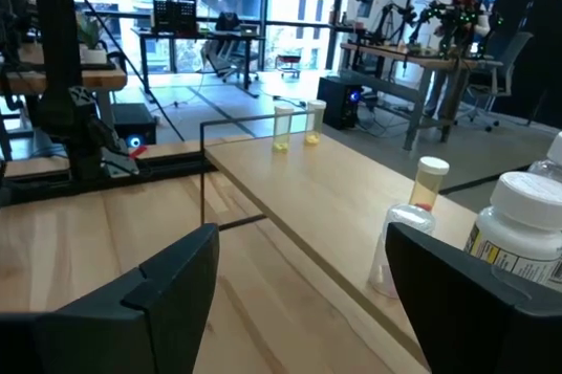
**Assuming x increases rightward, does the white cap at (540, 202) have a larger x-coordinate than the image's centre pixel?**
yes

**After mirroring the image left-to-right, on which side of the gripper, right or left, would the white bottle at (517, 239) sit?**
left

